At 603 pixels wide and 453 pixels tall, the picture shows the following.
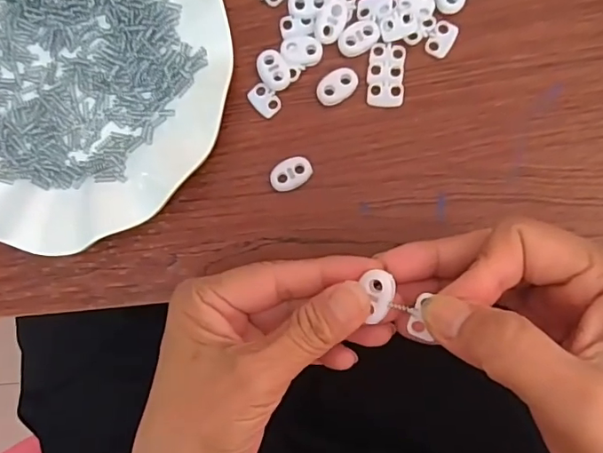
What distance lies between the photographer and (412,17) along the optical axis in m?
0.286

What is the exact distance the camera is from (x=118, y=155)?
0.279 metres

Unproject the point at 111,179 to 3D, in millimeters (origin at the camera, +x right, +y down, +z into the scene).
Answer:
(-104, -25, 273)

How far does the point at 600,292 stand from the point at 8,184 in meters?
0.282

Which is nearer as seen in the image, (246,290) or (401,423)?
(246,290)

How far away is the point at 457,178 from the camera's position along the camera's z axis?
28.2cm

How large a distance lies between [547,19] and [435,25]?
0.057 meters

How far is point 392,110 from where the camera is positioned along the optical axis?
286mm

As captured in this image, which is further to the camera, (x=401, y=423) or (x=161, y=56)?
(x=401, y=423)

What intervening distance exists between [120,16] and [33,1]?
0.052 meters

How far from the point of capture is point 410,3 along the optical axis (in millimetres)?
288

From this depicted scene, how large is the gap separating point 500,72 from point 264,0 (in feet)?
0.434

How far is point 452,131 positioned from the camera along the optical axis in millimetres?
285

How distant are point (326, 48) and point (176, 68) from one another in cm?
8.2

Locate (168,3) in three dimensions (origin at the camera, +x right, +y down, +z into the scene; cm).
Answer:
(-7.3, -11.8, 27.9)

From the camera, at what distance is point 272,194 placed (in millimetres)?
280

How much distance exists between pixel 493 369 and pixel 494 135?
147 mm

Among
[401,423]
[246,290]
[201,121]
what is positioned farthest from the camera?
[401,423]

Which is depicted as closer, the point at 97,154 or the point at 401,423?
the point at 97,154

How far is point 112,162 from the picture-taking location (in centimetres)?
27.8

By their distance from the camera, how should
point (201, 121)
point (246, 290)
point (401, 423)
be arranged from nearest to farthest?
point (246, 290) → point (201, 121) → point (401, 423)

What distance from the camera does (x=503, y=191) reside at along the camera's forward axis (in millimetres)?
281

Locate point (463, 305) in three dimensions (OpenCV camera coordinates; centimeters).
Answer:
(5.9, 3.0, 19.5)
